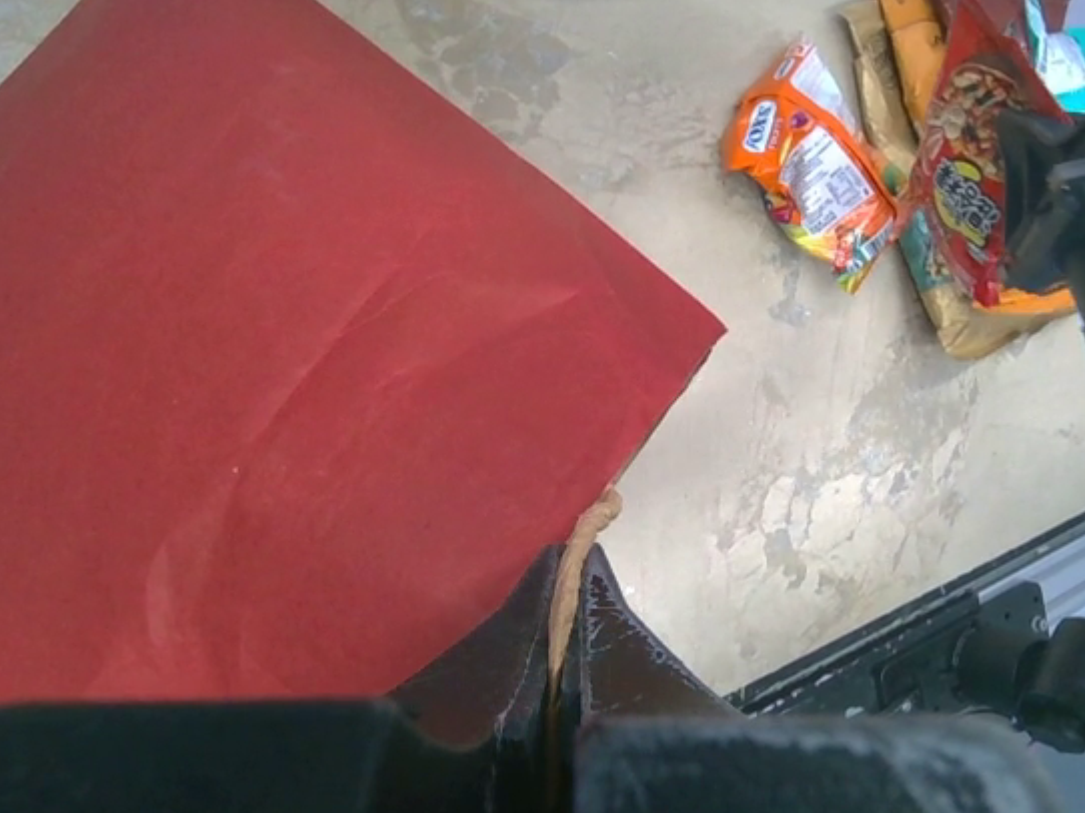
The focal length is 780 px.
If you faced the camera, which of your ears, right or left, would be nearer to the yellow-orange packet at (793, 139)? left
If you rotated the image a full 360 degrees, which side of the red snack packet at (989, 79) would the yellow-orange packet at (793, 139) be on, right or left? left
